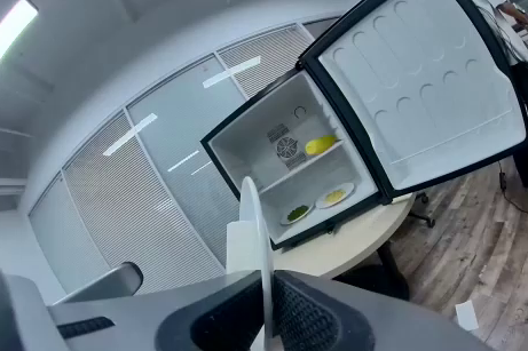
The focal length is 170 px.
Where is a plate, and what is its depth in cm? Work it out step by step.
Location: (348, 186)
Edge pixels: (317, 204), (353, 186)
Size in pixels = √((353 − 317)² + (204 − 186)²) = 40 px
True size ≈ 14.5 cm
Depth = focal length × true size ÷ size in pixels = 170 × 14.5 ÷ 40 = 61.6 cm
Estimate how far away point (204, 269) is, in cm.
155.5
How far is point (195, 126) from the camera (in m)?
1.512
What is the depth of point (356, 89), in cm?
34.8
